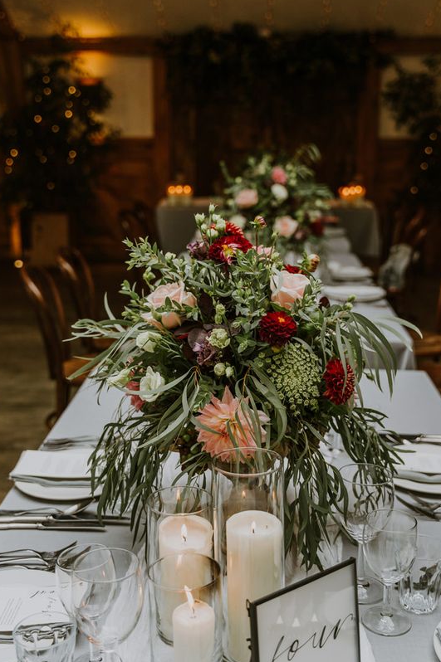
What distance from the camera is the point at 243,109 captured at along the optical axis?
901 cm

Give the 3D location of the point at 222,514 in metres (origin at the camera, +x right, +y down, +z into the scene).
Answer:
(0.00, 0.25, 1.11)

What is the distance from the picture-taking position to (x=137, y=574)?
3.37 ft

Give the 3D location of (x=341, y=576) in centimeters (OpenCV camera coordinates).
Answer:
(15, 31, 104)

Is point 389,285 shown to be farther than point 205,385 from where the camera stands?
Yes

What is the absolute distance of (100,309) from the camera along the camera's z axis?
6.57 m

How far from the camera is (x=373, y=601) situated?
48.5 inches

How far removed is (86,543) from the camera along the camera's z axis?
1.46 metres

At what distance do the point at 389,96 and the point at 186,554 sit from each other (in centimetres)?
828

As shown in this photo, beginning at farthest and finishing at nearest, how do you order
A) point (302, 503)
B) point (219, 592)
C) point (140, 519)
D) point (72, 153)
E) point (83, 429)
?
point (72, 153) > point (83, 429) > point (140, 519) > point (302, 503) > point (219, 592)

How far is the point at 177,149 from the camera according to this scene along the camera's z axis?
915 centimetres

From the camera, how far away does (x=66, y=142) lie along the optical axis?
8.26m

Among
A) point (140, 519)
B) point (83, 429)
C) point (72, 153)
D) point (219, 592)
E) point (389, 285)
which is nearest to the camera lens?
point (219, 592)

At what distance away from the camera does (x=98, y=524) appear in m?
1.50

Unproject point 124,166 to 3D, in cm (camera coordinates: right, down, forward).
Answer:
(-109, -189, 925)

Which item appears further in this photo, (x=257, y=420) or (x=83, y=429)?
(x=83, y=429)

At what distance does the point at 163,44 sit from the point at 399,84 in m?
2.57

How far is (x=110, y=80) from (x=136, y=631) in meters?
8.56

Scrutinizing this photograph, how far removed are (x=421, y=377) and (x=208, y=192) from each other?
712 cm

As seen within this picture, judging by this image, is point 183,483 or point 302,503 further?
point 183,483

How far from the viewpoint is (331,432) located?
1.78m

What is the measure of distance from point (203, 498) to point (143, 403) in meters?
0.27

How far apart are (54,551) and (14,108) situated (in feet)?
26.2
